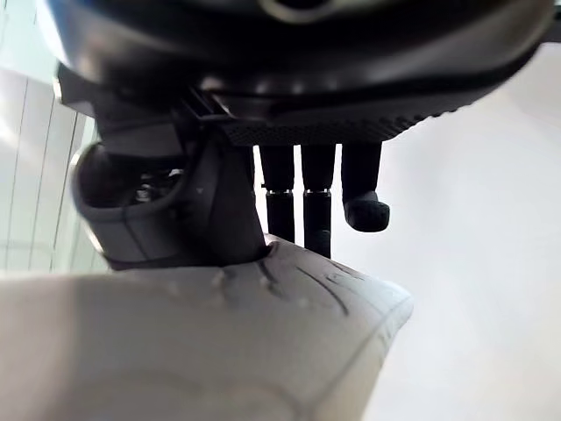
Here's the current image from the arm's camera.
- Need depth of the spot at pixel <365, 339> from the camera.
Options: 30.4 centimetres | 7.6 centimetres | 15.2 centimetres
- 7.6 centimetres
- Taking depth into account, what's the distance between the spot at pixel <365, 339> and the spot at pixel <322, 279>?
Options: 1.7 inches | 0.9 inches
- 0.9 inches
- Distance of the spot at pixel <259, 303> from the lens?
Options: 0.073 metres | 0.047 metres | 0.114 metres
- 0.073 metres
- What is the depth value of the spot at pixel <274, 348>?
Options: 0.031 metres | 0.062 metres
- 0.062 metres
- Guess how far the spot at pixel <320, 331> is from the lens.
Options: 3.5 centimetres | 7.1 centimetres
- 7.1 centimetres
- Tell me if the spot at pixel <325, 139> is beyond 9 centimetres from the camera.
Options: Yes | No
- No
